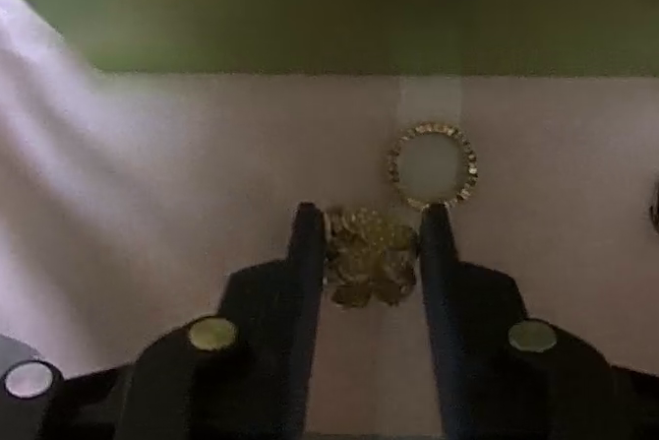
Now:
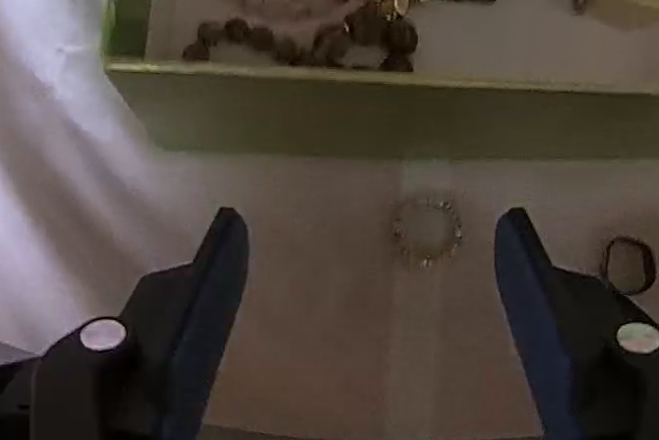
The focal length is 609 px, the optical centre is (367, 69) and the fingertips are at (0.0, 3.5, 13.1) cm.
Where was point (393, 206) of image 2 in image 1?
[387, 136]
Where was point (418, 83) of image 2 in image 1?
out of view
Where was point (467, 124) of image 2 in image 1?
[477, 12]
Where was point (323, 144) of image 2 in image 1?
[289, 55]
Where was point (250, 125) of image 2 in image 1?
[198, 23]
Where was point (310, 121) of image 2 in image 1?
[272, 11]
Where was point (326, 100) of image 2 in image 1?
out of view
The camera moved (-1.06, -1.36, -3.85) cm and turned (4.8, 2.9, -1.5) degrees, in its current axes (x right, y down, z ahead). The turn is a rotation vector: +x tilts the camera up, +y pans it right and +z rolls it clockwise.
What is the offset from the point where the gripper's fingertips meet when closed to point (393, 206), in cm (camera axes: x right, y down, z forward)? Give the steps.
In image 1: (387, 136)
Lens distortion: small
Corrected for the turn = (387, 136) rotated by (-4.8, -2.9, 1.5) degrees = (354, 188)
Shift in x = 354 - 393 = -39 px
Pixels from centre = 354 - 367 = -13 px
Depth = (focal length × move right - pixels from centre × move ahead) / shift = (609 × (-1.06) - (-13) × (-3.85)) / (-39) = (-645.54 - 50.05) / (-39) = -695.59 / (-39) = 17.8 cm
Right of the camera = (x - centre x) × depth / focal length = (393 - 367) × 17.8 / 609 = 0.8 cm
Down from the camera = (y - centre y) × depth / focal length = (206 - 69) × 17.8 / 609 = 4.0 cm
From the fingertips = (right, down, depth) - fingertips = (0.8, 4.0, 17.8) - (0.0, 3.5, 13.1) = (0.8, 0.5, 4.7) cm
Is that point where the fingertips would close? no
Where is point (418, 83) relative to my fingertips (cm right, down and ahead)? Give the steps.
In image 1: out of view, so can't triangulate
Depth by eye ≈ 12.1 cm
Right of the camera = (x - centre x) × depth / focal length = (418 - 367) × 12.1 / 609 = 1.0 cm
Down from the camera = (y - centre y) × depth / focal length = (83 - 69) × 12.1 / 609 = 0.3 cm
From the fingertips = (right, down, depth) - fingertips = (1.0, 0.3, 12.1) - (0.0, 3.5, 13.1) = (1.0, -3.2, -1.0) cm
Is that point where the fingertips would close? no
